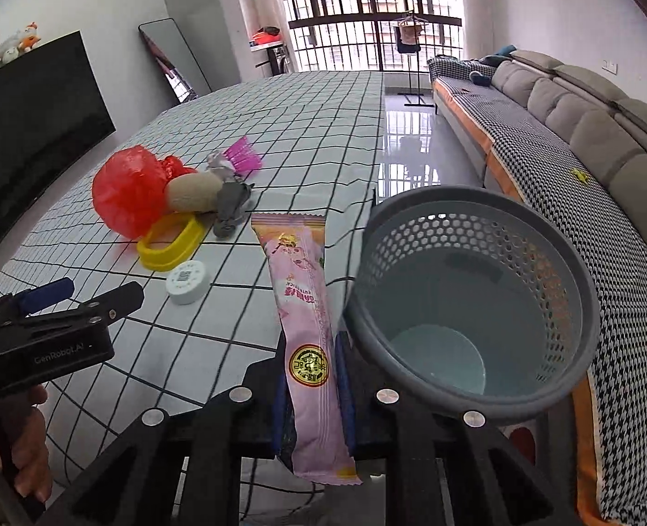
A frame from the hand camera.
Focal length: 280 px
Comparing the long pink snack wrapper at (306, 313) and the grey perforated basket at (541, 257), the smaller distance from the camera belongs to the long pink snack wrapper.
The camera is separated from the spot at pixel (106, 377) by sixteen centimetres.
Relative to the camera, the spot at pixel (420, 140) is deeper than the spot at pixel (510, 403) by one hundred ninety-three centimetres.
